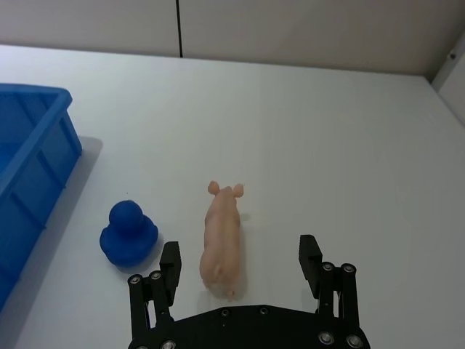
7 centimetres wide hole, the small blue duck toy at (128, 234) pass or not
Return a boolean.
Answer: True
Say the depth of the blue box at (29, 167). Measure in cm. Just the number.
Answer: 23.2
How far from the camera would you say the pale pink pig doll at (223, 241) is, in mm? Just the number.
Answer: 227
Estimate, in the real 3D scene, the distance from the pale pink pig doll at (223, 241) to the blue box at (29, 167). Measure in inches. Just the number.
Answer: 6.7
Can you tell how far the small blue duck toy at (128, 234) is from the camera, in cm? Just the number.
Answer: 23.0
